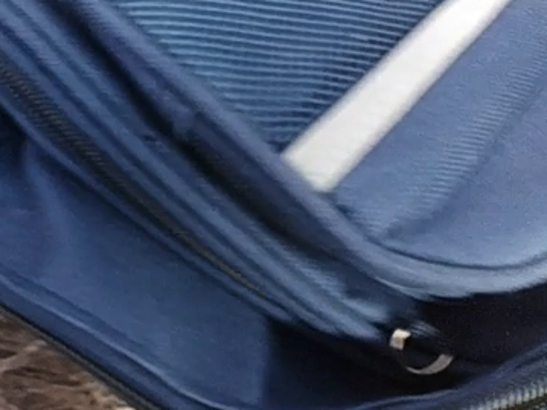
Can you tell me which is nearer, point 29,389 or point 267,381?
point 267,381

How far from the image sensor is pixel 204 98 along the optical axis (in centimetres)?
9.6

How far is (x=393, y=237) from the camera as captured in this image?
0.10m

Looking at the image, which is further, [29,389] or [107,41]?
[29,389]

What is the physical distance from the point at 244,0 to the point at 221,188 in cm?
4.1

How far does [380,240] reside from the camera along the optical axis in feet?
0.31

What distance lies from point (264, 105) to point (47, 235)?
5.0cm

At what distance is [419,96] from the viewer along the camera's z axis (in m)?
0.11

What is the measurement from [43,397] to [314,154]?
9.8 cm

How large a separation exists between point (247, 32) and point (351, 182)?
0.121ft

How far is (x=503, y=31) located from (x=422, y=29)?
2.5 cm

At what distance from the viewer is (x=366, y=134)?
0.334 ft

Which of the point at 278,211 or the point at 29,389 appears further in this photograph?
the point at 29,389

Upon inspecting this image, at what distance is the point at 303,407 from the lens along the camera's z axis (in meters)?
0.09

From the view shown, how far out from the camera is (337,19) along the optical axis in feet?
0.36

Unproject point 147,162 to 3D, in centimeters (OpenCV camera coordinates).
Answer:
(-2.4, -0.8, 9.8)

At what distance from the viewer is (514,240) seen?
0.324ft

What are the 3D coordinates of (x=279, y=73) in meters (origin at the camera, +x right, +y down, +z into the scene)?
(0.002, -0.026, 0.103)

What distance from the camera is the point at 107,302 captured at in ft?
0.30

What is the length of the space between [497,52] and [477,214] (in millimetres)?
43

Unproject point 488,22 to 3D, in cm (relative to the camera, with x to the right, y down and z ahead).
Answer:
(5.6, -4.5, 12.0)
